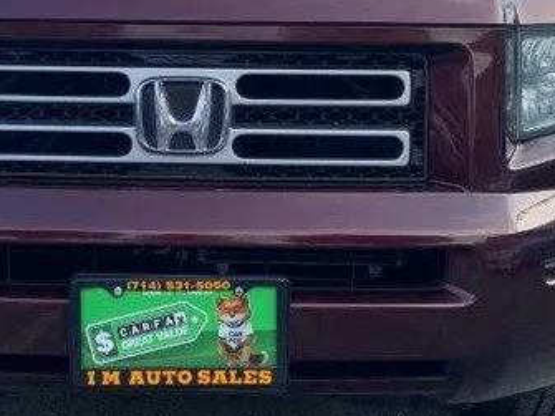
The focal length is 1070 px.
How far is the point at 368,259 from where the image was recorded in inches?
85.6

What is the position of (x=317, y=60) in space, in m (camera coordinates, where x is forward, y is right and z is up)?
(2.15, 0.08, 0.30)

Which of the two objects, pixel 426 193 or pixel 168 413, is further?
pixel 168 413

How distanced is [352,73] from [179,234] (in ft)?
1.56

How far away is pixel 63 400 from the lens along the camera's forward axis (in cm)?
322

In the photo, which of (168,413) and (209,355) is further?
(168,413)

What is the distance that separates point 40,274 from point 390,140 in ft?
2.47

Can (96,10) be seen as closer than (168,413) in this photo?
Yes

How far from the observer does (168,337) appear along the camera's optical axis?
209cm

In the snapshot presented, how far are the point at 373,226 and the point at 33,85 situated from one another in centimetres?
73

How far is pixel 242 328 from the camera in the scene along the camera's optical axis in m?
2.10

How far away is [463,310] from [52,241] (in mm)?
812

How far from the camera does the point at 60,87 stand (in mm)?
2115

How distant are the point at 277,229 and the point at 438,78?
0.46 metres

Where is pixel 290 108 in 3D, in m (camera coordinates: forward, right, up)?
(2.16, 0.03, 0.20)

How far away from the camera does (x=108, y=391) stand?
2139 millimetres

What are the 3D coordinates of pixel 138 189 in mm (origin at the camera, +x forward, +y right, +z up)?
(2097, -273, 35)

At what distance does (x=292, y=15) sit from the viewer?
210cm

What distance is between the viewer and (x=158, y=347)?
2.10m

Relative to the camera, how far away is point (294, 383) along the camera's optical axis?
2189 millimetres

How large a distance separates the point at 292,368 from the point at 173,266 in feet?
1.03
